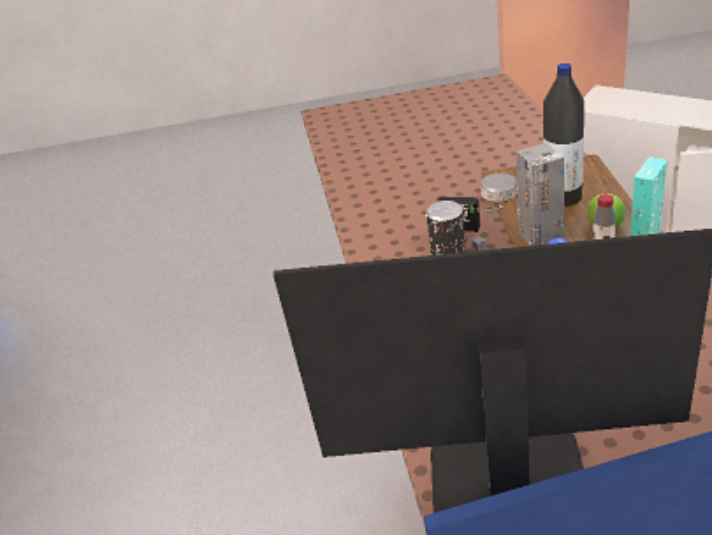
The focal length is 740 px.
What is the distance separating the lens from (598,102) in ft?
8.20

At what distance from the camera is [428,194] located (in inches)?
68.84

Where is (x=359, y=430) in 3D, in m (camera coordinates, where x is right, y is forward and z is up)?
(0.006, 0.989, -0.216)

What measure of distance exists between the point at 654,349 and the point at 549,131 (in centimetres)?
75.4

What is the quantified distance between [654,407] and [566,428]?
0.397 feet

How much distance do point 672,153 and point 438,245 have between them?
127.8cm

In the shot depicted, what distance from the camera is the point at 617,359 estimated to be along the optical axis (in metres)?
0.90

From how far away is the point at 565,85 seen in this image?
58.03 inches

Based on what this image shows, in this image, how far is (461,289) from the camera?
0.85 m

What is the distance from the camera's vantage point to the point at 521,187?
1.47 m

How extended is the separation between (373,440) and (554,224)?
0.69 metres

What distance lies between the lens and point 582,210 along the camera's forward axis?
5.215 ft

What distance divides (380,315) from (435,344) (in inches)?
3.12

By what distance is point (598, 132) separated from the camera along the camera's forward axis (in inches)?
97.23

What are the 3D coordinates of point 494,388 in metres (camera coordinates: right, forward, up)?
(0.171, 0.898, -0.149)

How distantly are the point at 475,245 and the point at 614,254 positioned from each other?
0.72 metres

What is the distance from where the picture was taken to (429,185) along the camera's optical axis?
1782 millimetres

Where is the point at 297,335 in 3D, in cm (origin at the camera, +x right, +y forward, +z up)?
(-6.8, 89.7, -8.1)
